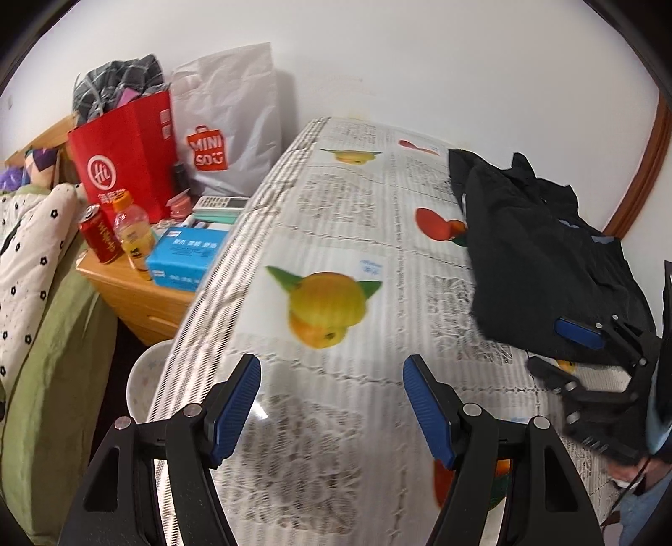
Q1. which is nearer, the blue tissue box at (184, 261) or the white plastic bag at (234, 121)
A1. The blue tissue box

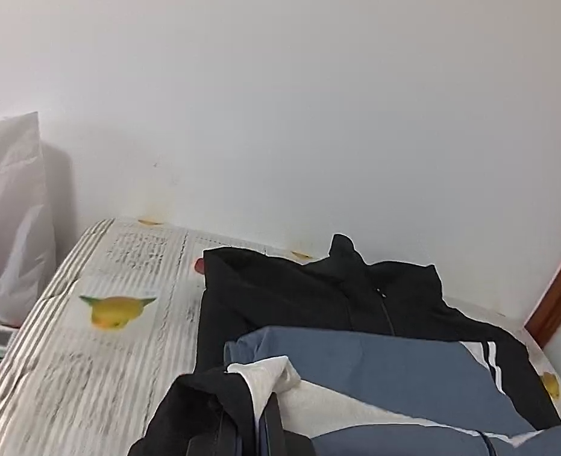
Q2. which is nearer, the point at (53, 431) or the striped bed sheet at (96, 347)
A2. The point at (53, 431)

